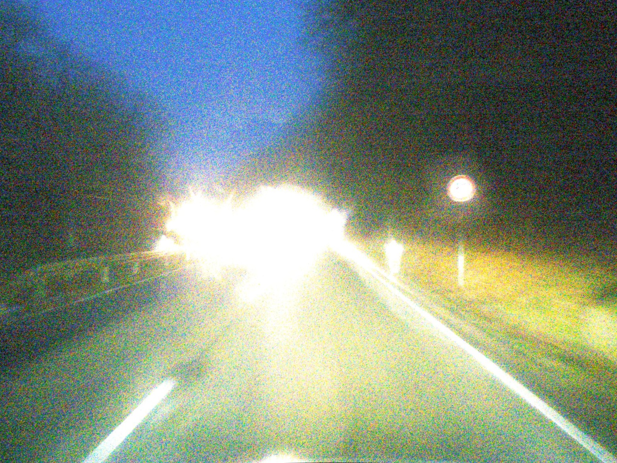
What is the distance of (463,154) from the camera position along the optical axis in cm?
1464

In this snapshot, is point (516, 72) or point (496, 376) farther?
point (516, 72)

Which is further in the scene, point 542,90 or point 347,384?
point 542,90

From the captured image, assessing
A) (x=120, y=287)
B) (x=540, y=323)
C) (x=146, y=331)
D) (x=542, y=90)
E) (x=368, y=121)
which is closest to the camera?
(x=540, y=323)

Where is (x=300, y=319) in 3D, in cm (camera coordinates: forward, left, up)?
(1067, 13, -143)

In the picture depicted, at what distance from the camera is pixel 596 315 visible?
6.96m

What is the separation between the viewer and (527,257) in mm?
13681

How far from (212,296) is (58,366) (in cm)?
723

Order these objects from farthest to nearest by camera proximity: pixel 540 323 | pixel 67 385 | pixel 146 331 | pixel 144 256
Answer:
pixel 144 256 → pixel 146 331 → pixel 540 323 → pixel 67 385

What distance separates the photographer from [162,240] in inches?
968

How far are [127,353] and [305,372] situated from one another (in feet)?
7.68

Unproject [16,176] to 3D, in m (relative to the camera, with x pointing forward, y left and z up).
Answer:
(24.77, 11.39, 2.04)

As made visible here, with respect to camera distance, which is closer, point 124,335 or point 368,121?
point 124,335

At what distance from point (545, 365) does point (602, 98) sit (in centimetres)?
1215

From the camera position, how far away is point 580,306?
8.25 metres

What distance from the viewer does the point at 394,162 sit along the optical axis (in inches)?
584

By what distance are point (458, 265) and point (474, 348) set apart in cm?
681

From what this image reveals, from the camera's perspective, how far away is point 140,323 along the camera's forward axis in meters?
9.89

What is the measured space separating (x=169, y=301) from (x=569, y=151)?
1084cm

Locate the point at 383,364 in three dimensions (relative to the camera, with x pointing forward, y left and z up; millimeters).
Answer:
(6998, -849, -1426)

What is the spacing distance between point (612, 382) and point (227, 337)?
16.3 feet

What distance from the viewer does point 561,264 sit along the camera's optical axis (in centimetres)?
1137

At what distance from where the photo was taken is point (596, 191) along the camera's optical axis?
15.1 meters
